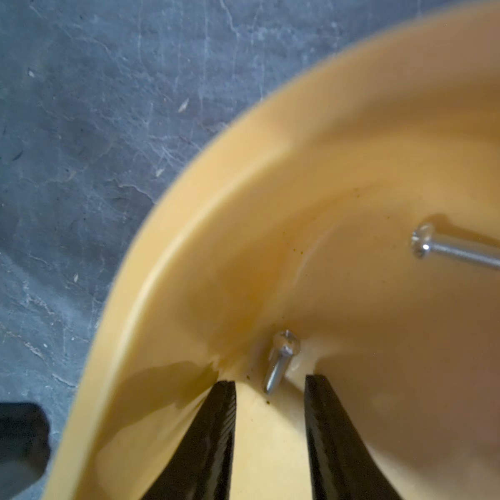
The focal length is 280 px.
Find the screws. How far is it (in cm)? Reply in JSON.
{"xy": [279, 359], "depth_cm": 9.7}
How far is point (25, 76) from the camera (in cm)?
12.4
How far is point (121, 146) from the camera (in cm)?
11.3
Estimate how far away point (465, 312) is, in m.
0.081
